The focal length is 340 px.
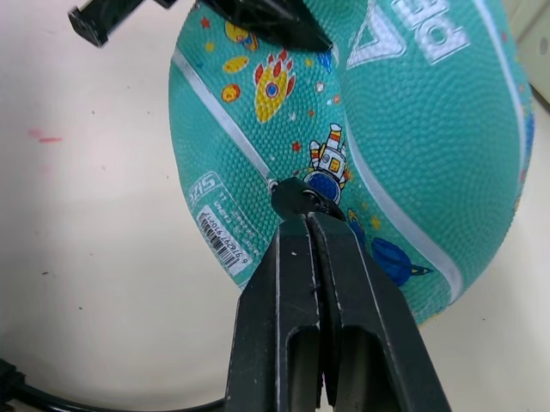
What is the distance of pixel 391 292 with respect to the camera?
0.065m

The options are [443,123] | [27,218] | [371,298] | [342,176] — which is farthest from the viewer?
[27,218]

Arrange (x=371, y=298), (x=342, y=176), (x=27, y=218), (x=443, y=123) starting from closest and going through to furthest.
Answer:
(x=371, y=298), (x=443, y=123), (x=342, y=176), (x=27, y=218)

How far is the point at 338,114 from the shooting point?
0.144m

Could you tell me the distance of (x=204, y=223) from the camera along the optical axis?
0.501ft

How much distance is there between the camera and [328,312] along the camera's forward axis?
6.3cm

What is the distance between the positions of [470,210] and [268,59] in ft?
0.323

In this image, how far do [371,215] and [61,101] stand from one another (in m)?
0.243

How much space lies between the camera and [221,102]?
5.72 inches

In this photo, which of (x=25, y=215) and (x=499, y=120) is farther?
(x=25, y=215)

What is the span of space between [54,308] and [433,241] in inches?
8.00

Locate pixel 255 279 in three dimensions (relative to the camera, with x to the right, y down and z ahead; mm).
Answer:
(-4, 16, 69)

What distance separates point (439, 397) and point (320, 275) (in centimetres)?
2.9

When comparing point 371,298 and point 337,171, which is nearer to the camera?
point 371,298

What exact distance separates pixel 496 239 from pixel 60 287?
8.65 inches

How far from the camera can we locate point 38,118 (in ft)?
0.768

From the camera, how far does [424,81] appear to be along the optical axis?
95mm

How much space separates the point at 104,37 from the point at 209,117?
2.01 inches

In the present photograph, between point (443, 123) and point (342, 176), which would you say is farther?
point (342, 176)

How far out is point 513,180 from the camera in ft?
0.330

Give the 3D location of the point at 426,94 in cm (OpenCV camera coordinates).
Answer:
(4.2, -3.0, 9.4)

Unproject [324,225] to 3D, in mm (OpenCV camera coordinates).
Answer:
(12, 6, 88)

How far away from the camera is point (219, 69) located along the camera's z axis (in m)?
0.147
